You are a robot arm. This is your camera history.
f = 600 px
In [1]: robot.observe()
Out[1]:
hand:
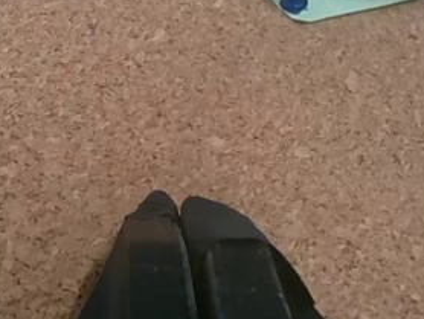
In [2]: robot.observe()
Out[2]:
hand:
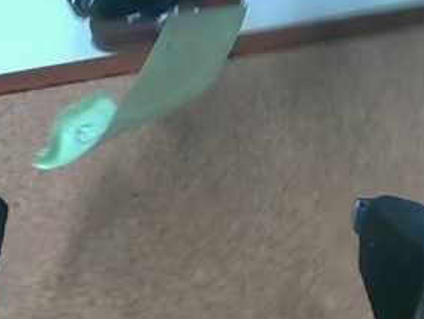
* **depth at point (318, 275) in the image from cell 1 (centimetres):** 11.1
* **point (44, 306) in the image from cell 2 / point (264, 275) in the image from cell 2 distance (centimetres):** 7.1
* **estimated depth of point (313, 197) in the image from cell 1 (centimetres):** 12.4
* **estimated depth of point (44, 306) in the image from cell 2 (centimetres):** 19.1
